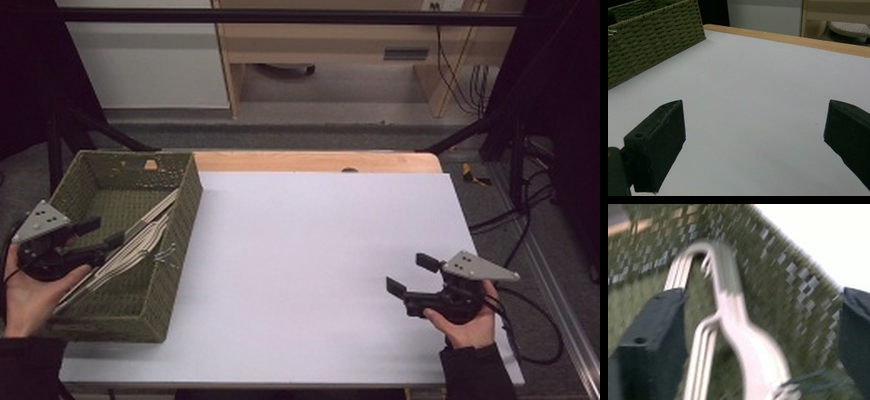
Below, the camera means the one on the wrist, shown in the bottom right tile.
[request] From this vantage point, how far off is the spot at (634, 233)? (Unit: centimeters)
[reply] 33 cm
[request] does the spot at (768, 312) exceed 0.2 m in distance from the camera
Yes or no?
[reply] yes
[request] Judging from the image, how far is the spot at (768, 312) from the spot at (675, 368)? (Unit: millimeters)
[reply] 213 mm
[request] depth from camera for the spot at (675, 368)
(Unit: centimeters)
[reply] 9 cm
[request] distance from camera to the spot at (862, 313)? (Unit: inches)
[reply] 3 in
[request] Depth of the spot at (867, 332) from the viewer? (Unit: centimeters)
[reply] 8 cm
